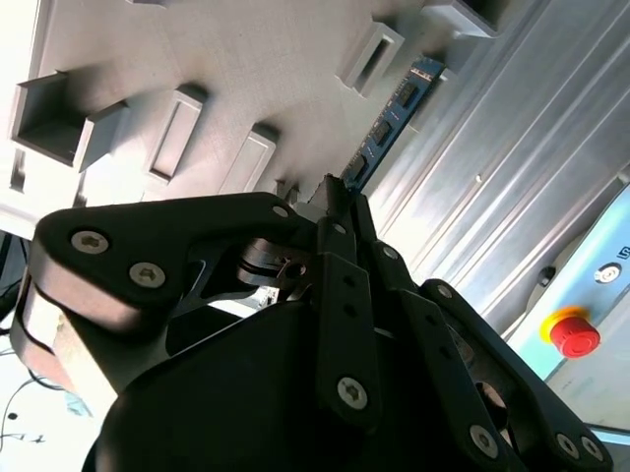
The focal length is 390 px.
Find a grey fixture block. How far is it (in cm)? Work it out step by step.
Position in the image: (372, 53)
Edge pixels: (353, 47), (386, 69)
Apparent size = √((386 − 353)² + (69 − 47)²) = 40 px
True size ≈ 2.2 cm
Depth = focal length × true size ÷ apparent size = 390 × 2.2 ÷ 40 = 21.5 cm
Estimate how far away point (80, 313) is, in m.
0.072
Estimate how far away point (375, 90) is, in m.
0.230
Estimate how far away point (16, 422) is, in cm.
147.2
